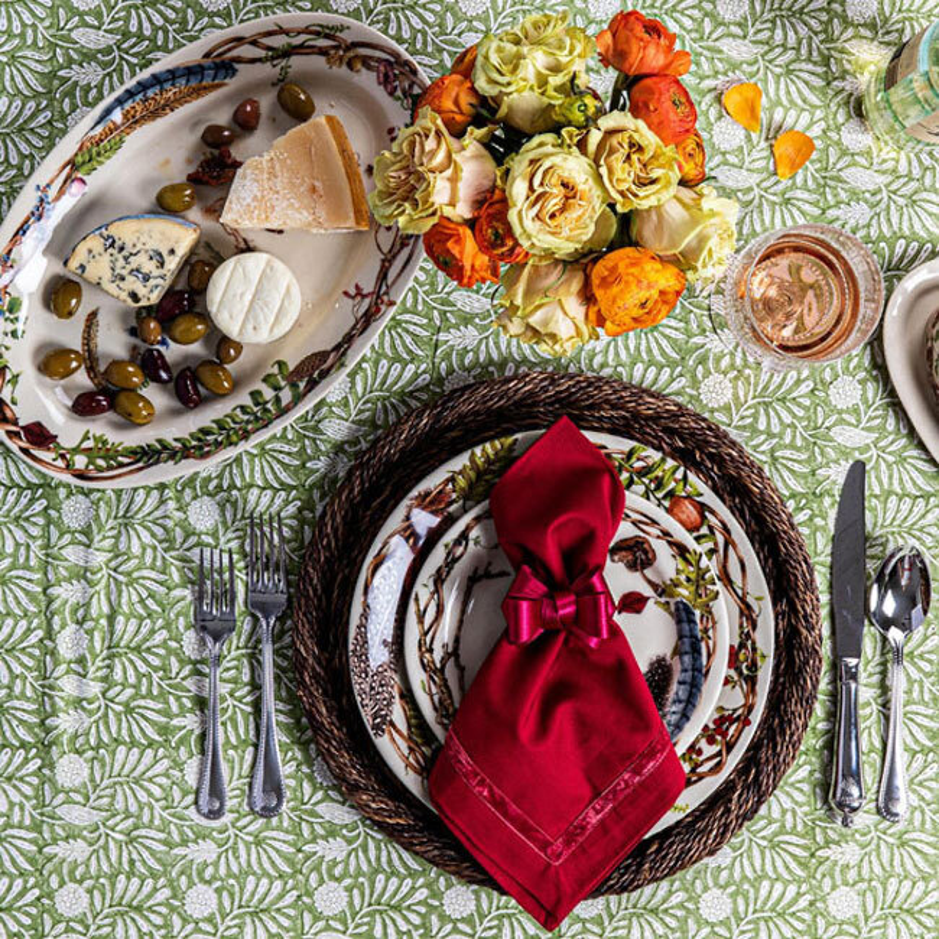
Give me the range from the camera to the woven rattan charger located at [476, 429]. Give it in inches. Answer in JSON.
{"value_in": 38.1}
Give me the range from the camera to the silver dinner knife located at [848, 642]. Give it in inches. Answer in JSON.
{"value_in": 38.9}
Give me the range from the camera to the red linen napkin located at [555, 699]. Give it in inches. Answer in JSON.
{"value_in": 37.2}
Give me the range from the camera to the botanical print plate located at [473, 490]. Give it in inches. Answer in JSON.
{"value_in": 37.7}
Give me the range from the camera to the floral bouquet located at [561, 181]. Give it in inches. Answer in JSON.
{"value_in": 28.2}
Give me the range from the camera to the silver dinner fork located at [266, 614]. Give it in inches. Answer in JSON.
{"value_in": 38.1}
